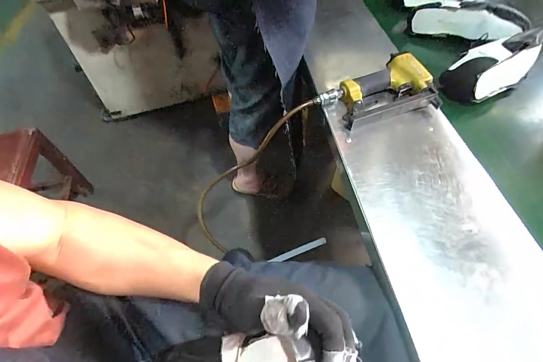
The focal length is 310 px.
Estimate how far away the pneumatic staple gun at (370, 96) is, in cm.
58.7
